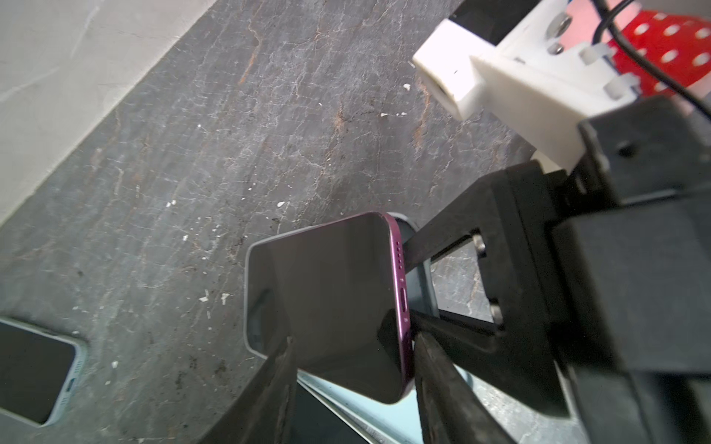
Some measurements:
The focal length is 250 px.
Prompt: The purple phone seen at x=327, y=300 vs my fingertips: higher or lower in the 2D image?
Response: Higher.

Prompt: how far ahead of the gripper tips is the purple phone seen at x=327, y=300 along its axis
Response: 0.031 m.

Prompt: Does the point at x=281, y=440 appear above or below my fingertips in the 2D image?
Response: Below.

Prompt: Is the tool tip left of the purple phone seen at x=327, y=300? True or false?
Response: False.

